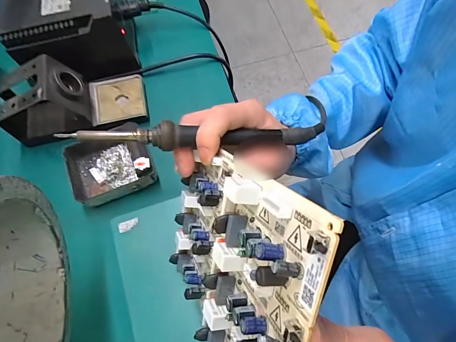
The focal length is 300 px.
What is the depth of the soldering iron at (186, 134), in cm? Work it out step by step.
Edge pixels: (57, 138), (315, 97)
True size parallel to the image plane: about 20.0 cm
Size in pixels = sqrt((315 - 57)^2 + (138 - 97)^2) = 261 px
Depth = focal length * true size / size in pixels = 300 * 20.0 / 261 = 23.0 cm
